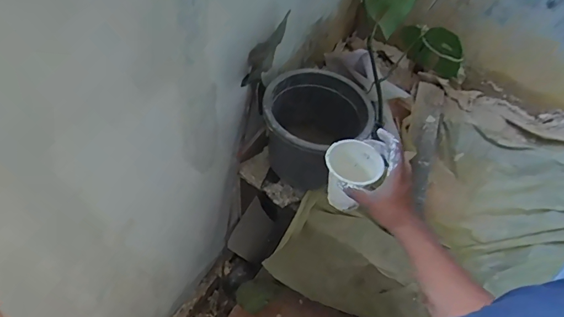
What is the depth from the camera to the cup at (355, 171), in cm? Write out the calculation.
Edges: (350, 139), (350, 210)
Real size across the line of sight ≈ 11.9 cm
Apparent size = 210 - 139 = 71 px
Focal length ≈ 400 px
Depth = focal length · real size / apparent size = 400 · 11.9 / 71 = 67.0 cm
